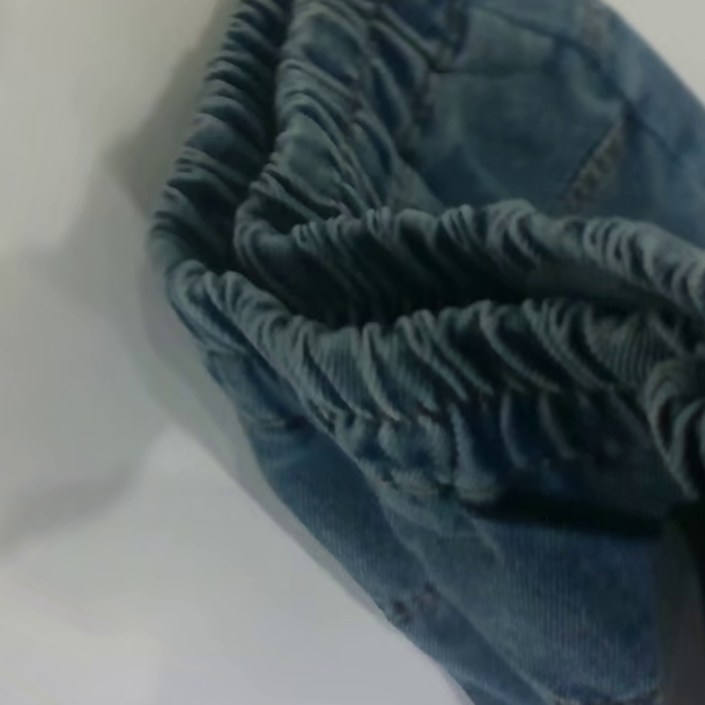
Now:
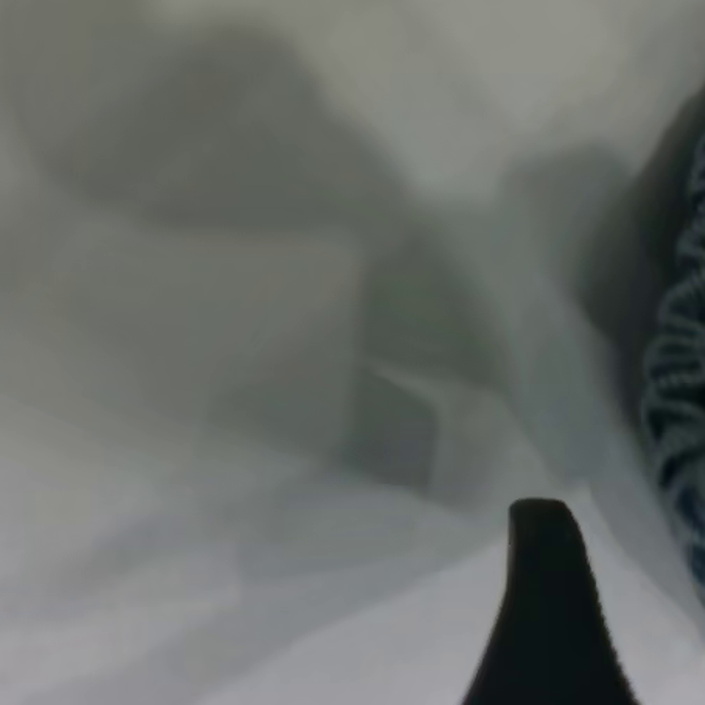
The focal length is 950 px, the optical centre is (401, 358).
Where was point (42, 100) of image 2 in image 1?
out of view
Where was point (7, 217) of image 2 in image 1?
out of view
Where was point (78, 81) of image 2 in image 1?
out of view
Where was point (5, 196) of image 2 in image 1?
out of view
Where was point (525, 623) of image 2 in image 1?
on the gripper
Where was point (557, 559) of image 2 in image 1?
on the gripper
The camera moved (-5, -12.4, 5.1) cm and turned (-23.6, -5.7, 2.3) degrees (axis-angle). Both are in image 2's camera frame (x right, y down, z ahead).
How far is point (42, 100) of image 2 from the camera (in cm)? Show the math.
Match in image 1: out of view, so can't triangulate
Depth ≈ 8.3 cm
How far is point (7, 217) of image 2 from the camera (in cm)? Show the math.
Match in image 1: out of view, so can't triangulate
Depth ≈ 8.6 cm
